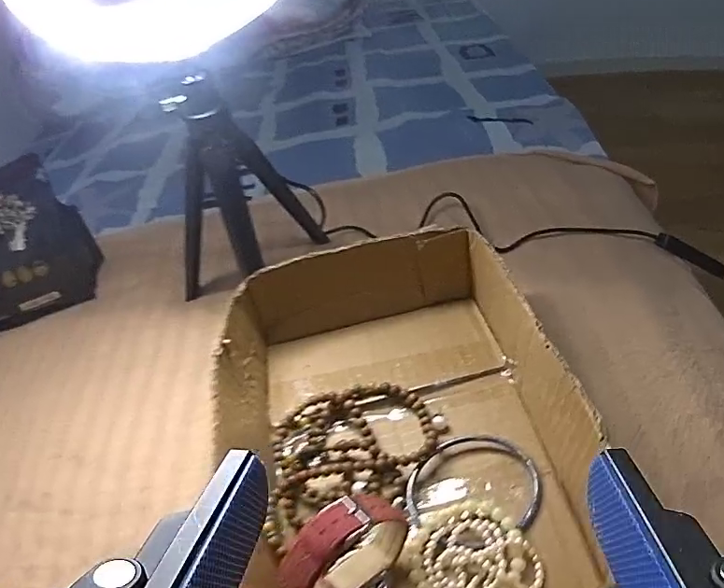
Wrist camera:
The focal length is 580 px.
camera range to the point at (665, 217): 973mm.
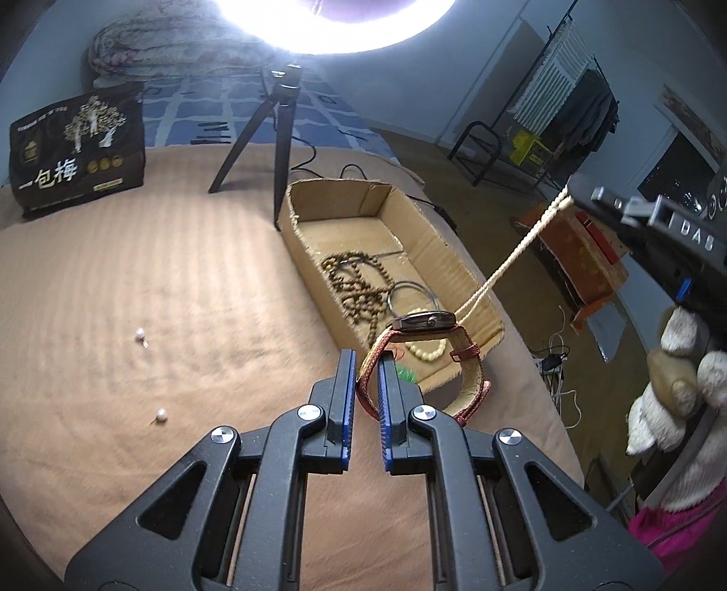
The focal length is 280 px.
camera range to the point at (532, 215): 1395mm.
